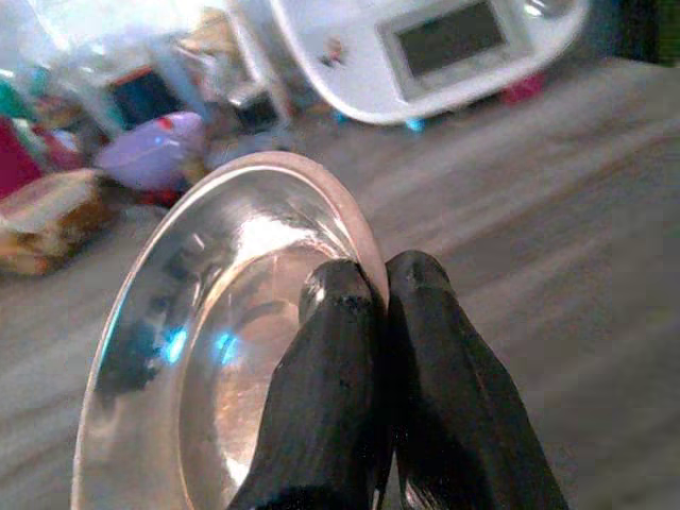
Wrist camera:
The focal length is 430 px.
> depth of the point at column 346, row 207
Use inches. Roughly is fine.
Depth: 4 in.
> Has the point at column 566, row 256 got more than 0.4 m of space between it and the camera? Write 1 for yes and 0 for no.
0
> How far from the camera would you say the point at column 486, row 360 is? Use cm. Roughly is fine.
7 cm or so.
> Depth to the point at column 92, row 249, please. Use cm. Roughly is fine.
The depth is 47 cm.
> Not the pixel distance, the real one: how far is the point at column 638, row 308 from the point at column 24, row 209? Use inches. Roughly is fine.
It's about 20 in.
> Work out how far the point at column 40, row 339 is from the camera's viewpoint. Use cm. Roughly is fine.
I'd say 34 cm.
